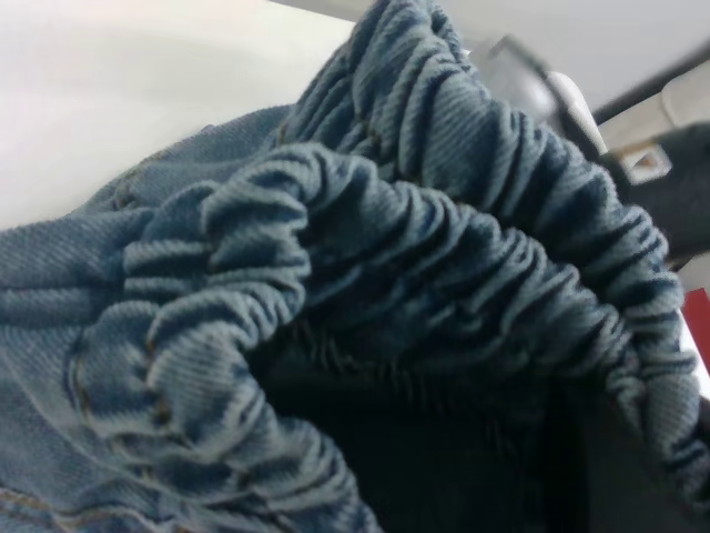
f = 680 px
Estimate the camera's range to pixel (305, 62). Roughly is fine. 52 cm or so.
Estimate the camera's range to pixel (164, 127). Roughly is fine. 41 cm or so.
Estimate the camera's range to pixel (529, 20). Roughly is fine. 82 cm or so.
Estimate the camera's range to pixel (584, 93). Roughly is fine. 109 cm or so.
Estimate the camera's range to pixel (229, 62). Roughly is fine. 47 cm or so.
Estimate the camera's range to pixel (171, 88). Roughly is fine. 43 cm or so.
